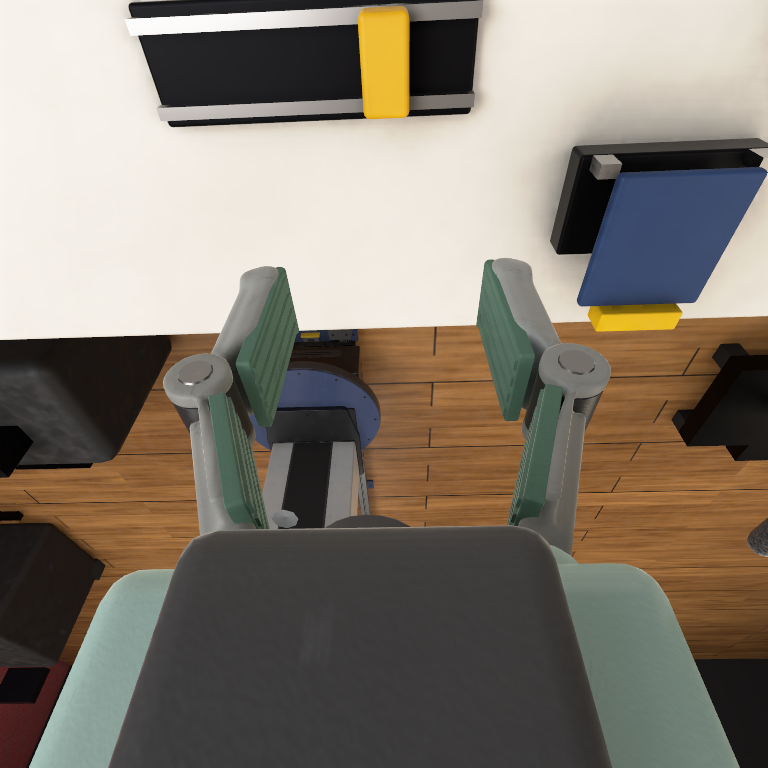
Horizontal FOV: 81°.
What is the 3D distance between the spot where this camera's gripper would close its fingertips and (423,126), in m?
0.26

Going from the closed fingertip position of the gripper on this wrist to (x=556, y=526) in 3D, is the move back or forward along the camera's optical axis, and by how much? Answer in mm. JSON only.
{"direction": "back", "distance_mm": 55}

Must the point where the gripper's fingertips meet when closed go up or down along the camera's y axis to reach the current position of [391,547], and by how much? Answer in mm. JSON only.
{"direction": "down", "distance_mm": 33}

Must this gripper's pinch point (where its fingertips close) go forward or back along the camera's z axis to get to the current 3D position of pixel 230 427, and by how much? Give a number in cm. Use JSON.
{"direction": "back", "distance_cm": 4.4}

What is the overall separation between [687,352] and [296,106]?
63.36 inches

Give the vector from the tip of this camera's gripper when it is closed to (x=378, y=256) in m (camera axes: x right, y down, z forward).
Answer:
(-0.006, -0.096, 0.271)

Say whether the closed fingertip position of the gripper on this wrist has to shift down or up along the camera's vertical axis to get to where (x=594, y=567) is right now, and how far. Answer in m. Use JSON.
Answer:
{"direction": "down", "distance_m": 0.043}

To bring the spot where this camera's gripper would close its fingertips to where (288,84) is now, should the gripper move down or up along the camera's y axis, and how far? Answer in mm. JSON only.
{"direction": "up", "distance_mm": 185}

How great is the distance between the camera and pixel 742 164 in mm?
324

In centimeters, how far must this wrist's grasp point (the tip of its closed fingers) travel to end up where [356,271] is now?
29.6

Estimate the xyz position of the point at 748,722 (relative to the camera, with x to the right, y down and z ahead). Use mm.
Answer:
(3220, 2990, 3925)

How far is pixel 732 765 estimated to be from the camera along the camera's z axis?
1.65 inches

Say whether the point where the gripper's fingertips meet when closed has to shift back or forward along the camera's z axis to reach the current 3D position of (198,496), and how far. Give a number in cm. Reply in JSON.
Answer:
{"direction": "back", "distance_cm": 4.7}

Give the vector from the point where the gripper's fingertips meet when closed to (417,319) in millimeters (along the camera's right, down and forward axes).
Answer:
(34, -46, 322)

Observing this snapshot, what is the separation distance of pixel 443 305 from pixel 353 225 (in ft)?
0.39

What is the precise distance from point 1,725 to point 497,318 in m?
5.57

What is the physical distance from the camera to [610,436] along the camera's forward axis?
182.0 cm

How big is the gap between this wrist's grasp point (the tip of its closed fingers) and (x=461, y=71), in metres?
0.26

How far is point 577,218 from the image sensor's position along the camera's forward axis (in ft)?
1.16

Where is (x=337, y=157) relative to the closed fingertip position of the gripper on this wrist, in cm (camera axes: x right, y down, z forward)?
(-3.7, -15.6, 21.1)
